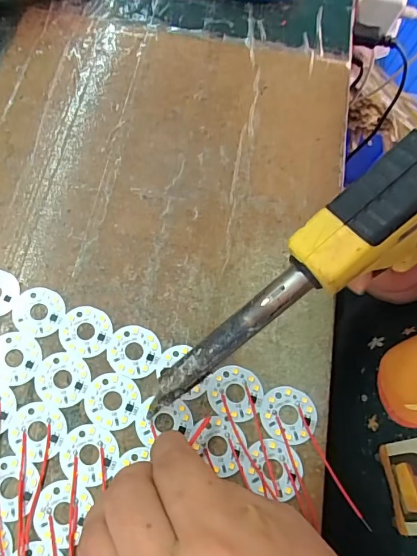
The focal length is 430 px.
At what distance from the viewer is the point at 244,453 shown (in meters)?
0.227

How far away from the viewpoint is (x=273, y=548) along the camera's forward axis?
0.139 metres

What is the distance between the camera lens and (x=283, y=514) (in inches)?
6.63

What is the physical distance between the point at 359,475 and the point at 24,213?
25.7 centimetres

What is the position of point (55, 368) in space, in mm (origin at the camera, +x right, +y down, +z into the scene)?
(-88, 52, 226)

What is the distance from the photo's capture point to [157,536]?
0.464ft

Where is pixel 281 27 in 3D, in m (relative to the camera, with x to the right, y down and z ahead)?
(0.053, -0.201, 0.379)

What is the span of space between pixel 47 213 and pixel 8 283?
0.177 ft

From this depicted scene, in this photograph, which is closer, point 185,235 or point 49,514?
point 49,514

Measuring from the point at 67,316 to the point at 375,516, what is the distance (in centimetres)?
20.1

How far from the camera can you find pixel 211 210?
0.291 m

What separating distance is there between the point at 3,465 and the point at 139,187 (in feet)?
0.624

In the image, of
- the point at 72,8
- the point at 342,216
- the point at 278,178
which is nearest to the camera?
the point at 342,216

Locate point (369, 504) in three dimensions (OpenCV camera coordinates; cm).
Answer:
(8.5, 12.6, 24.5)

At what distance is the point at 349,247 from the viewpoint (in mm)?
184

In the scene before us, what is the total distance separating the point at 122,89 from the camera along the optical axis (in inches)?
12.62

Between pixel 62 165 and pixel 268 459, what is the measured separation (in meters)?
0.225

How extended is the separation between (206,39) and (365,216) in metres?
0.247

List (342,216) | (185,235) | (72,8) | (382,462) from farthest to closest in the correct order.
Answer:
(72,8)
(185,235)
(382,462)
(342,216)

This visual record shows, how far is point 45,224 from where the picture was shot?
26.3cm

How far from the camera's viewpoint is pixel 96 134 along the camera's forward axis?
299mm

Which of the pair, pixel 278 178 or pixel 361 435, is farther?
pixel 278 178

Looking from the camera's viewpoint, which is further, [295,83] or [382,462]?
[295,83]
